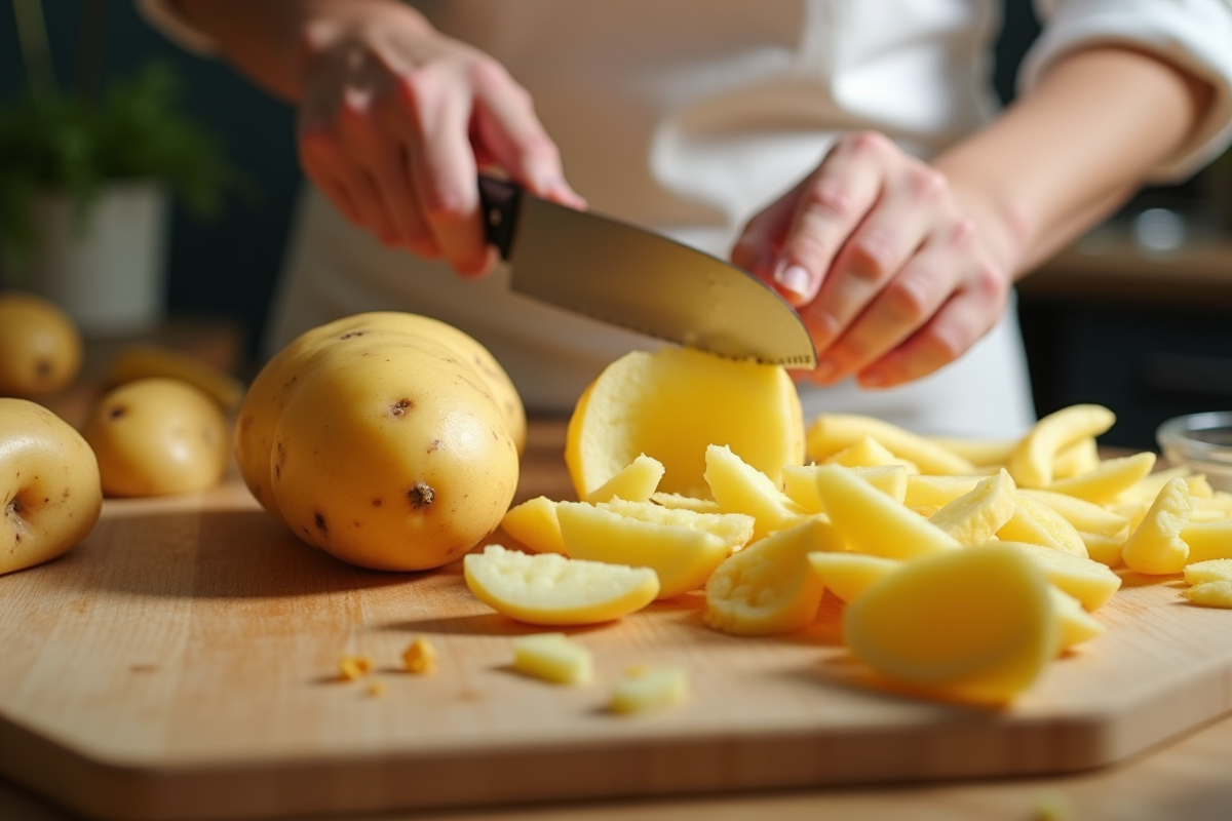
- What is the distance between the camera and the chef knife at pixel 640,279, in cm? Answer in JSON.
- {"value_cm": 91.6}
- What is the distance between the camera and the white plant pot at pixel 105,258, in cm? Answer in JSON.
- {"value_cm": 159.5}
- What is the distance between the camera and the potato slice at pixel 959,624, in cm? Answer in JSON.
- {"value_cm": 68.5}
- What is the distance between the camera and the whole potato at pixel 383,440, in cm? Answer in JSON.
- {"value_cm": 78.5}
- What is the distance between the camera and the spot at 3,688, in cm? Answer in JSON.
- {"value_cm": 69.8}
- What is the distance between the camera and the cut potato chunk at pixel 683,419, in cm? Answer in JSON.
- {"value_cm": 89.7}
